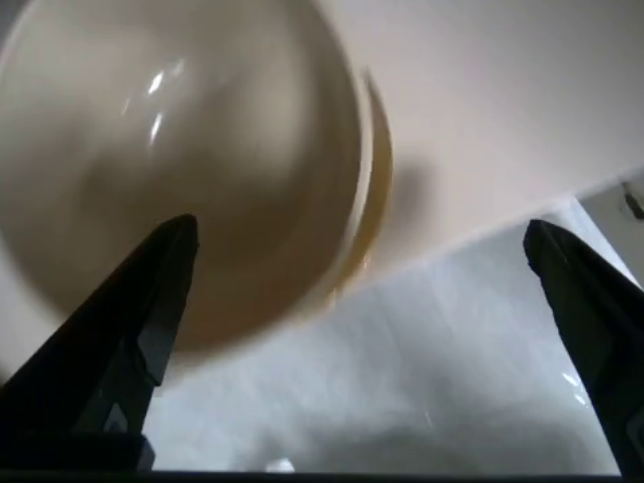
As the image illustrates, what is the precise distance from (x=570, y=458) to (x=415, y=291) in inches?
11.92

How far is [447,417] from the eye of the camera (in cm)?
61.5

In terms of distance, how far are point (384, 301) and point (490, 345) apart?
0.157 m

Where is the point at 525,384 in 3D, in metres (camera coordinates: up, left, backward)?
(-0.195, -0.278, -0.588)

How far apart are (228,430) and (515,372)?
44.2cm

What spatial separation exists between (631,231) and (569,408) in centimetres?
29.9

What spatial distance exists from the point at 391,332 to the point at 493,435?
19.8 centimetres

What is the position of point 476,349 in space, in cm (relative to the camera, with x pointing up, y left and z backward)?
(-15.0, -21.6, -60.2)

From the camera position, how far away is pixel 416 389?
24.58 inches

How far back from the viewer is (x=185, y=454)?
714 mm

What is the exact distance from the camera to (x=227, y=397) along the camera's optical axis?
693 mm

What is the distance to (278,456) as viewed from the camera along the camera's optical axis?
0.677 m

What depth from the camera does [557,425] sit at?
58.1 centimetres

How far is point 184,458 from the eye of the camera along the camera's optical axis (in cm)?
71.8

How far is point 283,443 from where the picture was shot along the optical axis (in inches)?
26.54

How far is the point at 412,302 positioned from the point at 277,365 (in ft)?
0.751

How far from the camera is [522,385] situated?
0.589 m

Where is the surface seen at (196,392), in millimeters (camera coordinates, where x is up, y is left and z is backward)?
(-242, 201, -706)
